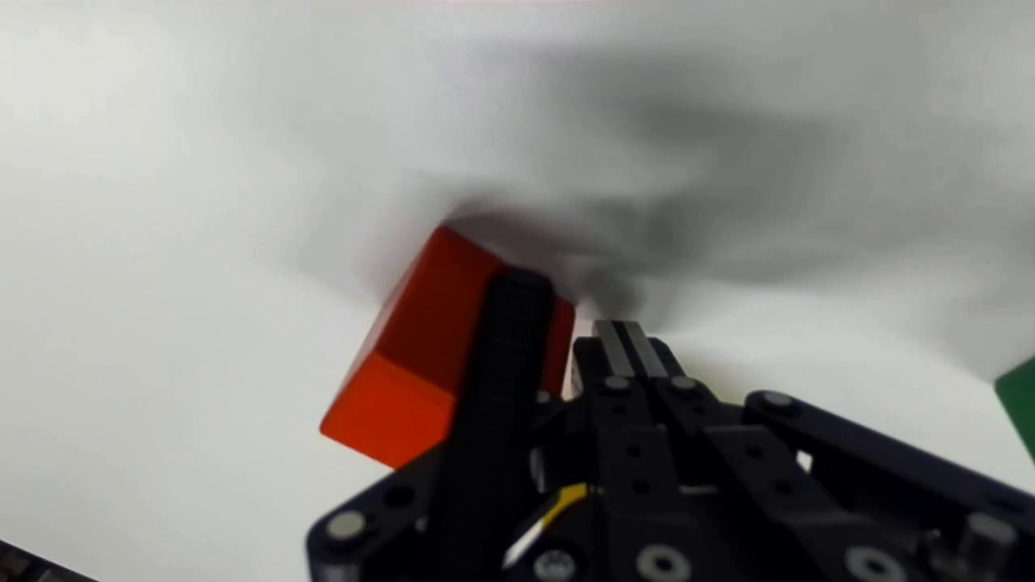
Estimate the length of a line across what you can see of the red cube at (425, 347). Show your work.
Physical size ≈ 6.8 cm
Opposite edges: (369, 456), (478, 246)
Size in pixels = √((478 − 369)² + (456 − 246)²) = 237 px
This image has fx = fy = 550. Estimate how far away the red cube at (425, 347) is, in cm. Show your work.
Distance from the camera = focal length × physical size ÷ size in pixels = 550 × 6.8 ÷ 237 = 15.8 cm
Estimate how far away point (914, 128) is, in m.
0.118
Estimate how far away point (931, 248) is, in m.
0.136
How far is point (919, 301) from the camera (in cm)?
14.7
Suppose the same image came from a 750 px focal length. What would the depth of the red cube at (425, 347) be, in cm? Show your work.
Distance from the camera = focal length × physical size ÷ size in pixels = 750 × 6.8 ÷ 237 = 21.5 cm
